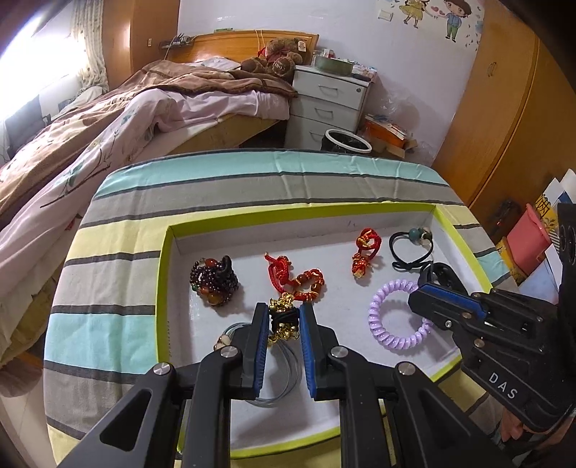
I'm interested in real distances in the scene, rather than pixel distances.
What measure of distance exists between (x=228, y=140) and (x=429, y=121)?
1.340 metres

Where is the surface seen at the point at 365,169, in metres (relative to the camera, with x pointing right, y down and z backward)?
(0.116, -0.120, -0.294)

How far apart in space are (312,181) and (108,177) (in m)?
0.283

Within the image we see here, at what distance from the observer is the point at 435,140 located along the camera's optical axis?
116.6 cm

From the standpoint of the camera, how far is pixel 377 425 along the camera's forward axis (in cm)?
4.3

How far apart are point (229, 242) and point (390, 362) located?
0.154 meters

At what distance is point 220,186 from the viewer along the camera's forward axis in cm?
22.8

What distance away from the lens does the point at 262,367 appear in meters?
0.079

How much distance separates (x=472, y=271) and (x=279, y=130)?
1.324 metres

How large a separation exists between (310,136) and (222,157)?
107.0cm

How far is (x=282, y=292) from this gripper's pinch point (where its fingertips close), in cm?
1.8

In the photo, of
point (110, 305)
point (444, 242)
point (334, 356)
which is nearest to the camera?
point (334, 356)

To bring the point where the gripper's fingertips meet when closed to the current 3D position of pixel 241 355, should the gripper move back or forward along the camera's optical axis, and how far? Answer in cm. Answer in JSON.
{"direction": "back", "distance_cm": 5.2}

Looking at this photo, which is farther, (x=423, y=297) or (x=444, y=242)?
(x=444, y=242)

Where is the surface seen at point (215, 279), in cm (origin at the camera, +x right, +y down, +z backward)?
(-4.6, 1.8, -13.8)

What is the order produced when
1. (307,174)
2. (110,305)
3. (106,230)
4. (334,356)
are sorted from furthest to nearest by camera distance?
(307,174)
(106,230)
(110,305)
(334,356)

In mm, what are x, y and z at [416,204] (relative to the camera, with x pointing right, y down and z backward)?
(143, -52, -208)

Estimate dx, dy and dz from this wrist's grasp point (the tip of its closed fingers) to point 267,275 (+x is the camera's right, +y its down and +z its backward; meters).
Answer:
(-0.013, -0.017, -0.036)

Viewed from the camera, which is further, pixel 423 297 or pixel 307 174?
pixel 307 174

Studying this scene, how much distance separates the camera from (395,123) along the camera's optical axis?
1208 millimetres

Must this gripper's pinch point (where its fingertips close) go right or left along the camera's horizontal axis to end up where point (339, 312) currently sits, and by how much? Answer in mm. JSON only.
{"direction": "right", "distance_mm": 39}

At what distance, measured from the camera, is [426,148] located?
1242 mm

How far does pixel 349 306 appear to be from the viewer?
0.521ft

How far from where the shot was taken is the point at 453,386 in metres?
0.121

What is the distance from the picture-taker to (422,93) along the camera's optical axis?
0.970m

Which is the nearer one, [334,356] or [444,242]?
[334,356]

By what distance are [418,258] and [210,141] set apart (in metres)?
0.761
